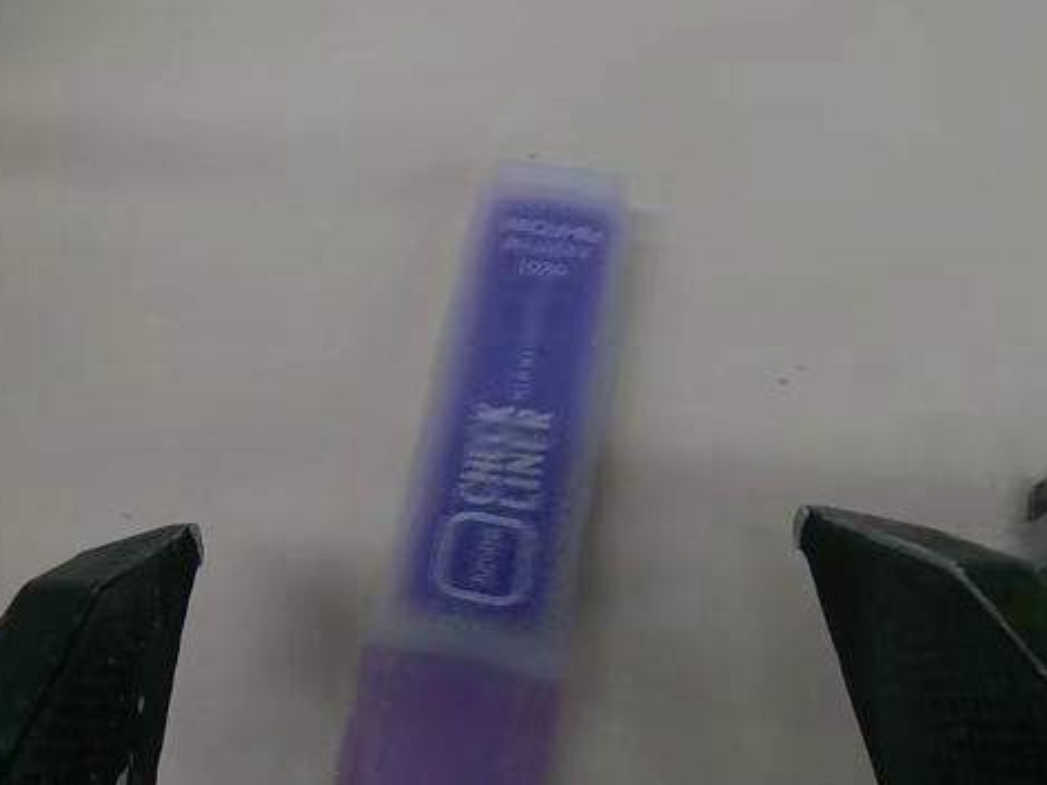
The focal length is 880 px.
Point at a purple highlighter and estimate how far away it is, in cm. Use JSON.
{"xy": [444, 752], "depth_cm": 11.2}
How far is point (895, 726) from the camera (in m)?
0.08
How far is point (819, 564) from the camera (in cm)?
9.5
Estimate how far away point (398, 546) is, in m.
0.13
